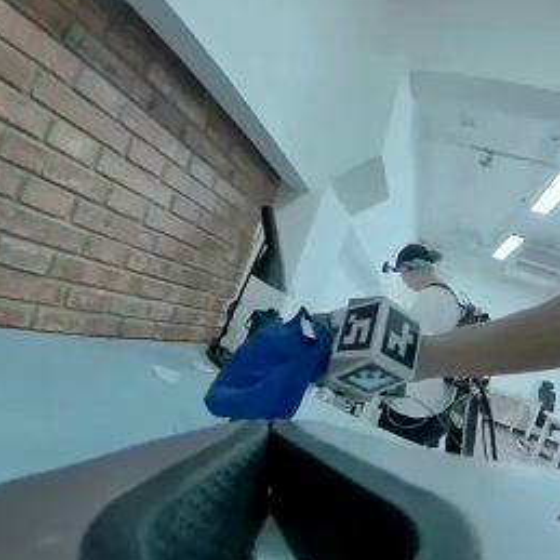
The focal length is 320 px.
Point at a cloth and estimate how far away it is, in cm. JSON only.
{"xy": [262, 383], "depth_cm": 38.2}
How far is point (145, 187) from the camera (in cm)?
74.3
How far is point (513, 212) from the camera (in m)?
3.631
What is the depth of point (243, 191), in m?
1.080
